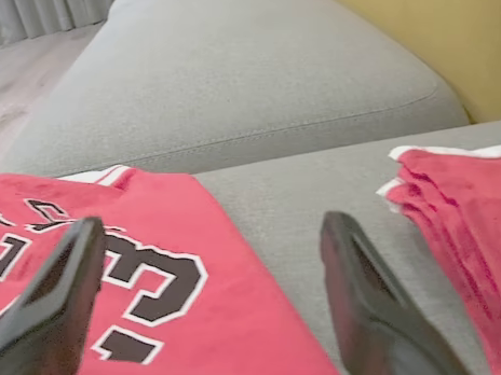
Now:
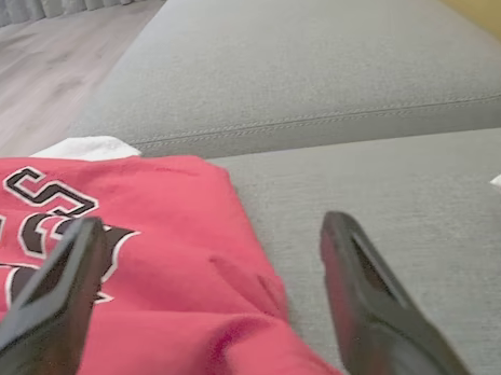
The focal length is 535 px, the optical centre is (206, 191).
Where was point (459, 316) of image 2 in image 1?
hidden
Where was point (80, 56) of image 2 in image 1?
[22, 85]
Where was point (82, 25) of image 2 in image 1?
[24, 54]
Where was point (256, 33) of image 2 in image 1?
[183, 57]
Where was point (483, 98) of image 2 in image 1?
[395, 107]
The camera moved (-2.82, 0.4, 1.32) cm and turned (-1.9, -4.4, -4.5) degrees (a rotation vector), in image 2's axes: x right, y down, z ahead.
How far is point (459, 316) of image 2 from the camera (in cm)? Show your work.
In image 1: hidden, so can't triangulate
Estimated depth ≈ 21.9 cm
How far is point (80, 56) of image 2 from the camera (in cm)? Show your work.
In image 1: (22, 85)
Lens distortion: small
Corrected for the turn = (22, 85) rotated by (1.9, 4.4, 4.5) degrees = (75, 57)
Shift in x = 75 - 80 = -5 px, too small to triangulate
Estimated depth ≈ 249.8 cm
